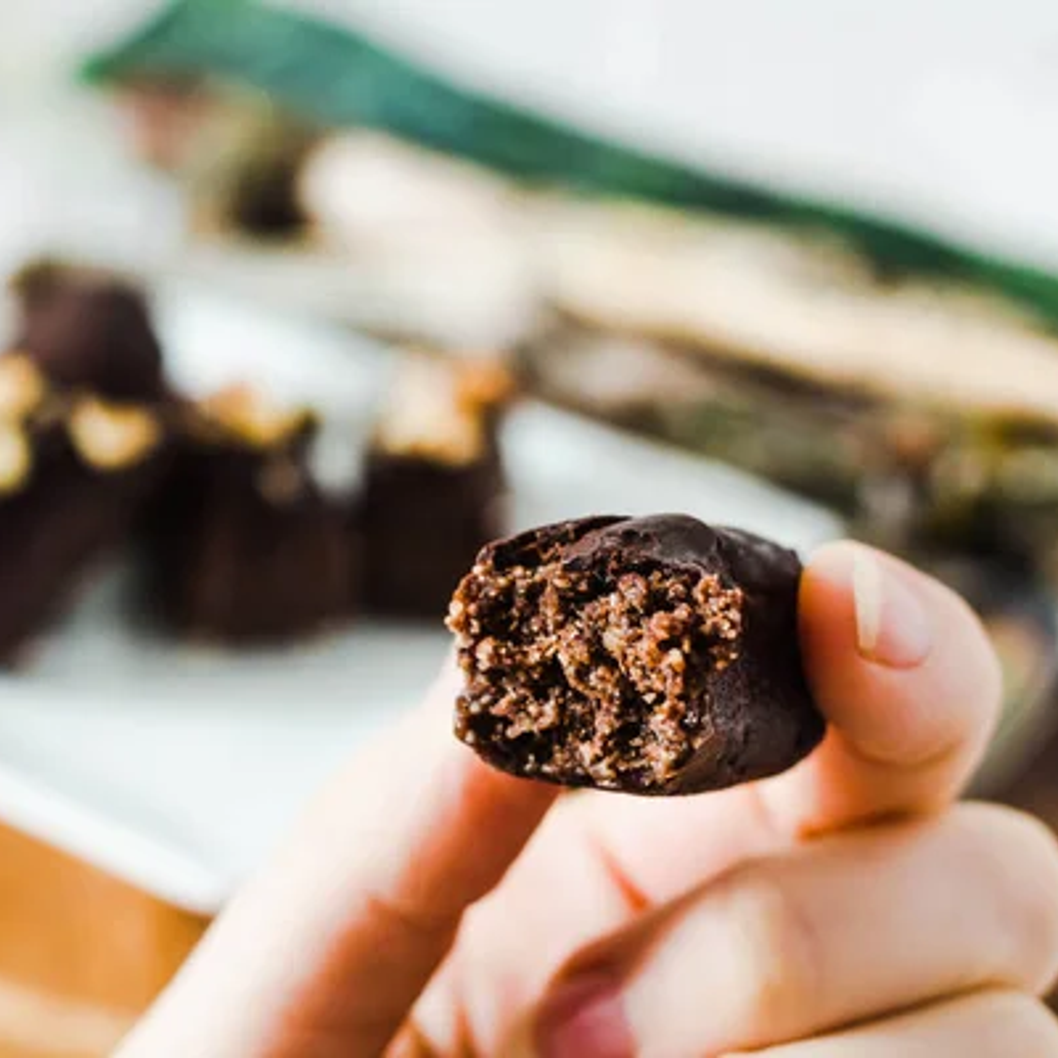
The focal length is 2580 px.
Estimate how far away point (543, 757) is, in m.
0.240
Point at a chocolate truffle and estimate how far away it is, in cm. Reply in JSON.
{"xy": [633, 657], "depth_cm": 23.7}
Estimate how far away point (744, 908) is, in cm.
27.7
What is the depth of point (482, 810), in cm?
26.0
